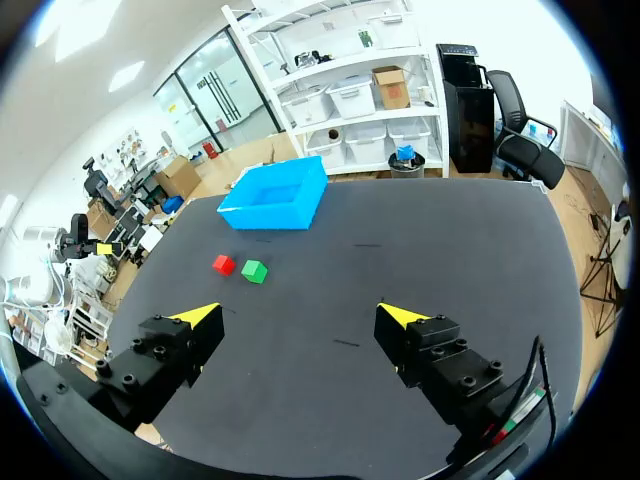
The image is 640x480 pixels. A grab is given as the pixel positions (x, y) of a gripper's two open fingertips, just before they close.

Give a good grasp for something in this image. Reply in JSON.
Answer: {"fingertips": [[215, 276], [232, 255]]}

